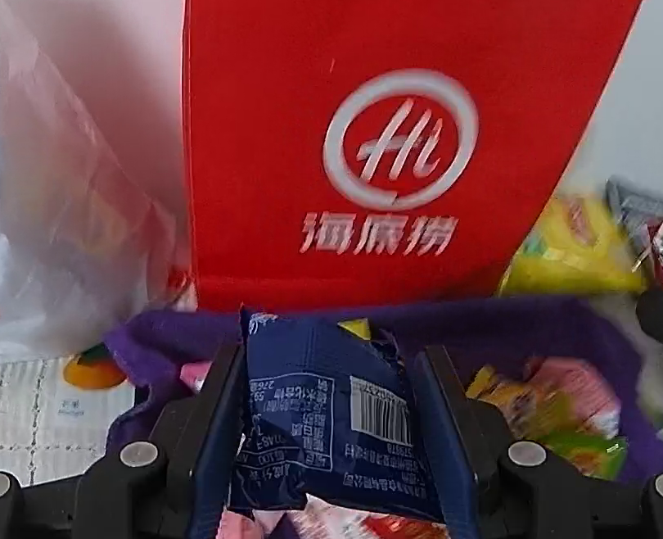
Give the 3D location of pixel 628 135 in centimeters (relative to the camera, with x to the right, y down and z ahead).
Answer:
(30.9, -13.3, 44.4)

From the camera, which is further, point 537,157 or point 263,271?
point 263,271

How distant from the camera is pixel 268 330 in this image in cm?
11.3

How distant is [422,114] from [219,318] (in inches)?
6.78

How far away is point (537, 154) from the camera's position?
0.28 metres

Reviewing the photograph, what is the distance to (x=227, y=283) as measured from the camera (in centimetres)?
31.7

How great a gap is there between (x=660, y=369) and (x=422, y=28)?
0.36m

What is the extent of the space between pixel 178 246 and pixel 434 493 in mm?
305

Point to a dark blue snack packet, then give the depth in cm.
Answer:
(320,416), 9.9 cm

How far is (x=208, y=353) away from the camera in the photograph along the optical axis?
307 millimetres

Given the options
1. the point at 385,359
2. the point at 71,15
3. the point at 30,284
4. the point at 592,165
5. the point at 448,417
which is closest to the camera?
the point at 448,417

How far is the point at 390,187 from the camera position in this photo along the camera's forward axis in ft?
0.92

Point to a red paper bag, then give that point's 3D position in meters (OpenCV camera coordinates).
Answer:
(390, 88), at (0.028, -0.087, 0.232)

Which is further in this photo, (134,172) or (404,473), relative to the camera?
(134,172)

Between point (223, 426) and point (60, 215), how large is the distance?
19.0 centimetres

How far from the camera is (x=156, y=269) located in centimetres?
33.0

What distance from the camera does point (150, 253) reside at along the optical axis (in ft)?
1.05

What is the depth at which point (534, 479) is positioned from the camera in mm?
70

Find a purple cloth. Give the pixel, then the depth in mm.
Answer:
(578, 326), 361 mm

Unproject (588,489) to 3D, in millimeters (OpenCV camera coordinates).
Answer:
(40, 35, 66)
